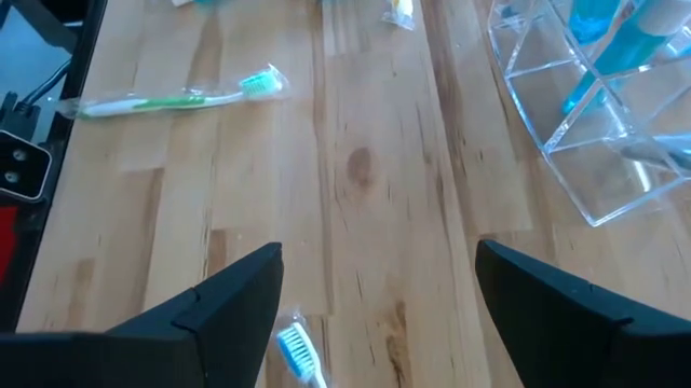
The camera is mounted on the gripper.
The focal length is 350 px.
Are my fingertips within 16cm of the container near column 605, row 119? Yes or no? No.
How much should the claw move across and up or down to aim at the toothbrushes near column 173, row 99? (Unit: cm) About 16.2cm left and 2.8cm up.
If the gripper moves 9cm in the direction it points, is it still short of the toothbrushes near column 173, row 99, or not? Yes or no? Yes.
